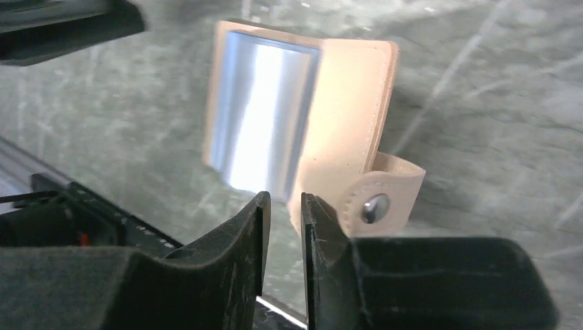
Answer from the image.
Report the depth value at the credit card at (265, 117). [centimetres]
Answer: approx. 17.5 centimetres
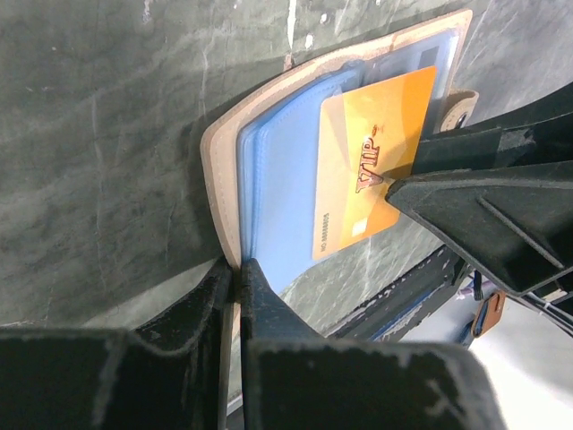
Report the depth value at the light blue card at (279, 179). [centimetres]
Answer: approx. 14.0 centimetres
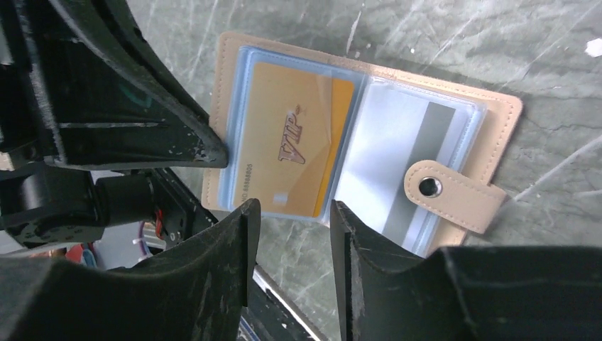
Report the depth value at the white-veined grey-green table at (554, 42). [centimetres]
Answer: approx. 12.7 centimetres
